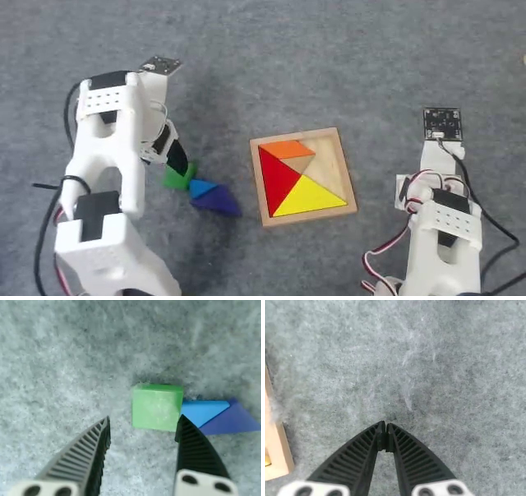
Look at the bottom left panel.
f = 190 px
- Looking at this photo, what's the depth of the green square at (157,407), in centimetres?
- 12.5 cm.
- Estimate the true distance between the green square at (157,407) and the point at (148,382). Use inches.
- It's about 0.7 in.
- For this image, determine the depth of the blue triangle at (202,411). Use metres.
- It's roughly 0.133 m from the lens.
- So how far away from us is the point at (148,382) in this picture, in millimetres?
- 127 mm or so.
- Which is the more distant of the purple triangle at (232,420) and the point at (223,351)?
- Looks like the purple triangle at (232,420).
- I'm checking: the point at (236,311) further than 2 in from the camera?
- Yes.
